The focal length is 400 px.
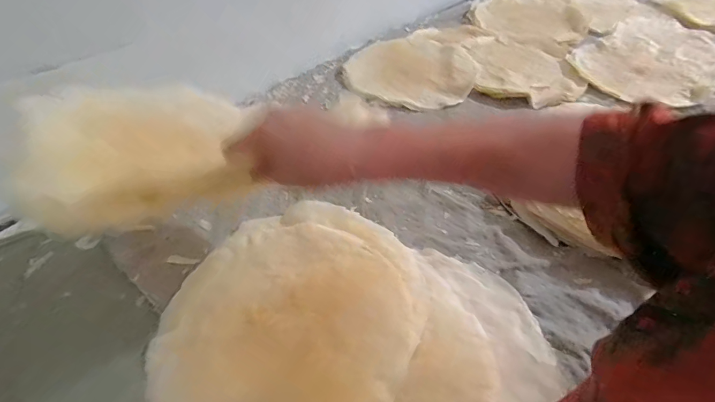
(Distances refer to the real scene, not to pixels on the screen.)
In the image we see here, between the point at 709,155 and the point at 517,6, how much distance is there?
1393mm

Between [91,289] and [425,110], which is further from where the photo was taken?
[425,110]

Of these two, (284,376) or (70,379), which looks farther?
(70,379)

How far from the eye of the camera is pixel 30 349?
0.632 m

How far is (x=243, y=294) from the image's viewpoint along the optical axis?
0.650 metres

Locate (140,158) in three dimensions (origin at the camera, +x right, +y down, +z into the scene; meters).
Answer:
(-0.231, -0.046, 0.434)

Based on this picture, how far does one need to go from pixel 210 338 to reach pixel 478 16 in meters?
1.296

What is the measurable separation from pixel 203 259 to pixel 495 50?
1.030 m

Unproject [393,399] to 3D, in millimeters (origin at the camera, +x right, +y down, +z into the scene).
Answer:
(47, 257, 520)

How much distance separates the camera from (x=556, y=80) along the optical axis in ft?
3.622

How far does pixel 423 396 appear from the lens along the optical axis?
525mm

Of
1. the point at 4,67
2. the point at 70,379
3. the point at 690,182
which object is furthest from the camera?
the point at 4,67

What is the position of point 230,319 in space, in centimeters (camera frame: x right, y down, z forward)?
(-19.2, 17.9, 61.3)

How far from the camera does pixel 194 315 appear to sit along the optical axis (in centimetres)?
62.9

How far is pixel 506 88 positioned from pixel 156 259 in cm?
91.0

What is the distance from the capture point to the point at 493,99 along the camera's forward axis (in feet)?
3.420

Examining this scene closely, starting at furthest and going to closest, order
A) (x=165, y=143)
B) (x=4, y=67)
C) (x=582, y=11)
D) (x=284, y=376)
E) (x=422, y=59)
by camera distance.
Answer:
(x=582, y=11) > (x=422, y=59) > (x=4, y=67) > (x=284, y=376) > (x=165, y=143)

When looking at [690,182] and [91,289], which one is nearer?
[690,182]

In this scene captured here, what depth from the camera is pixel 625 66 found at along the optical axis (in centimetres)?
115.0

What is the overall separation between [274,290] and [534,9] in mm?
1363

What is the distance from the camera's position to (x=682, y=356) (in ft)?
0.752

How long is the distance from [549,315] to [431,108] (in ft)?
1.996

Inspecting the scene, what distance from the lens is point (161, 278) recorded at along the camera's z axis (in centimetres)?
68.8
